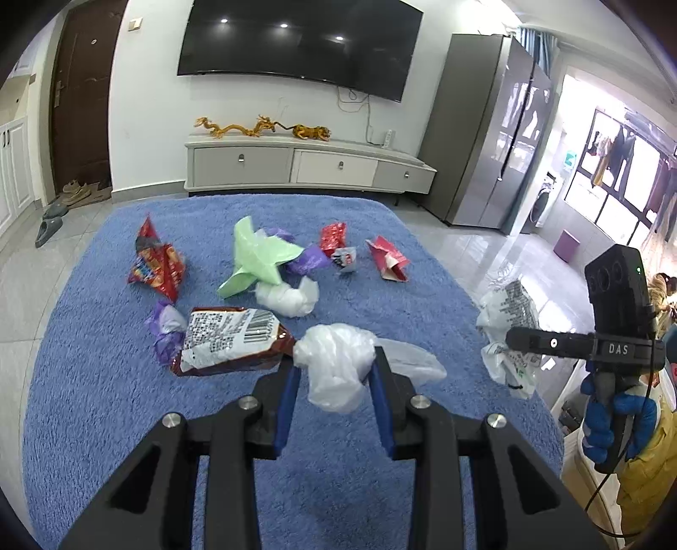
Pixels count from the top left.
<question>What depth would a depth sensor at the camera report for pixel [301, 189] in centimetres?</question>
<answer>I'd say 171.5 cm.</answer>
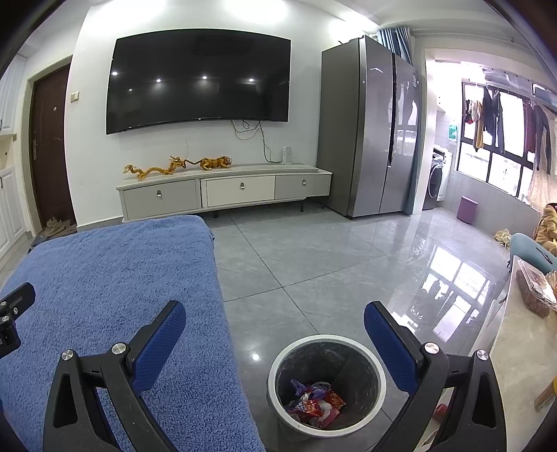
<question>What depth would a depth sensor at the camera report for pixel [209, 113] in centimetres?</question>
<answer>I'd say 143.4 cm.</answer>
